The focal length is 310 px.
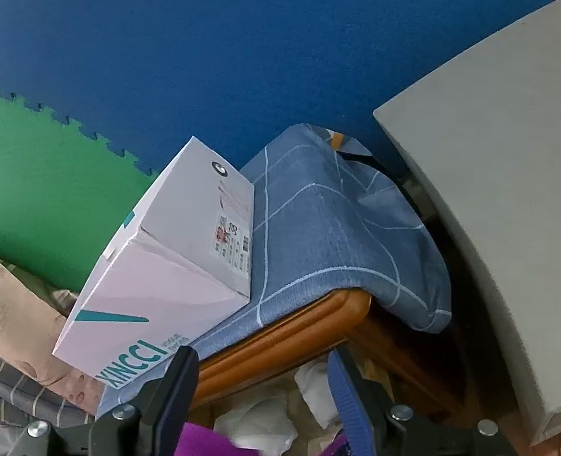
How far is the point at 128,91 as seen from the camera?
0.478m

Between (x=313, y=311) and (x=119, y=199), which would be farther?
(x=119, y=199)

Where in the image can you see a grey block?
(531, 206)

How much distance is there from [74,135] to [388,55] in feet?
2.046

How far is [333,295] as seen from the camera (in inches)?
7.79

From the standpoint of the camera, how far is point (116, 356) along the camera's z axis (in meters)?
0.299

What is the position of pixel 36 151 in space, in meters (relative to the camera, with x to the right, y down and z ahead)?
(-0.546, -0.200, 0.518)

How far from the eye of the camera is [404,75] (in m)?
0.464

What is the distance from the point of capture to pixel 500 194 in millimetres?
175

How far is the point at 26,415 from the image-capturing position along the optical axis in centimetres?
69.3

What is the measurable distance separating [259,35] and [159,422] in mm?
523

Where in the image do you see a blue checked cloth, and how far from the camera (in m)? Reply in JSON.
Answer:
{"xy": [337, 235], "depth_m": 0.236}

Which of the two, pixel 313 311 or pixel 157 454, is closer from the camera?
pixel 157 454

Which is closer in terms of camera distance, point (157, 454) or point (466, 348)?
point (157, 454)

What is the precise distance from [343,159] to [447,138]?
0.692 feet

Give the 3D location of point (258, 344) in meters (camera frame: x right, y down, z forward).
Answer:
(-0.016, 0.087, 0.217)

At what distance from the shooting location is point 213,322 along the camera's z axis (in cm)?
26.2

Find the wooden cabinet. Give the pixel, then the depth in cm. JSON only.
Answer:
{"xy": [282, 330], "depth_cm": 21.0}

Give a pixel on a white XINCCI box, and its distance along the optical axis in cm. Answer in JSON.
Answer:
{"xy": [168, 290], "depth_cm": 23.8}

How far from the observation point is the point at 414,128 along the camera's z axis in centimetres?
29.9

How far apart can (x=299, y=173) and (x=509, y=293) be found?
0.258 metres
